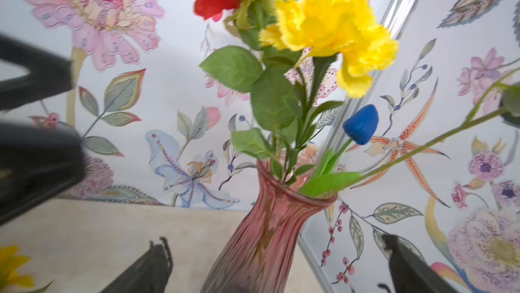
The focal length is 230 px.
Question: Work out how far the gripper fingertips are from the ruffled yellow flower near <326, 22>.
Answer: 10.6 cm

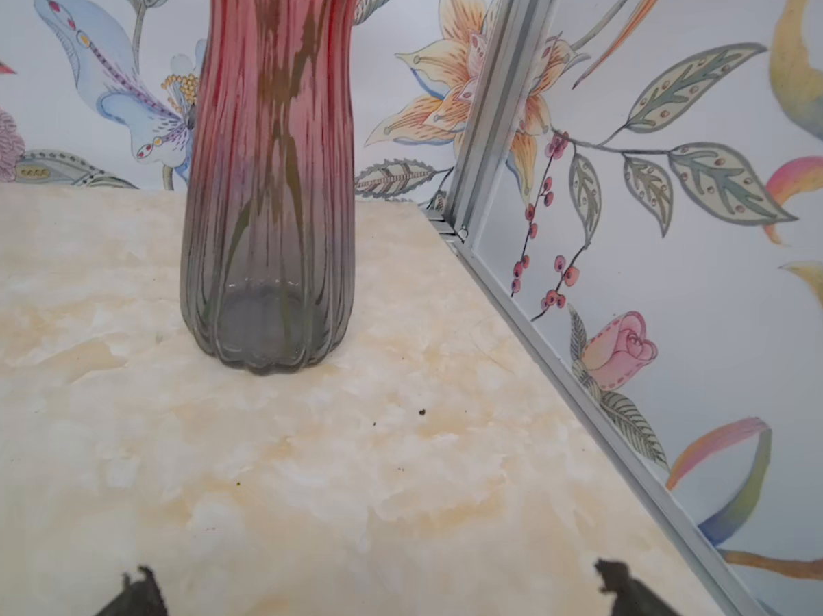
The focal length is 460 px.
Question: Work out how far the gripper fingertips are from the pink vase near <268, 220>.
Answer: 18.1 cm

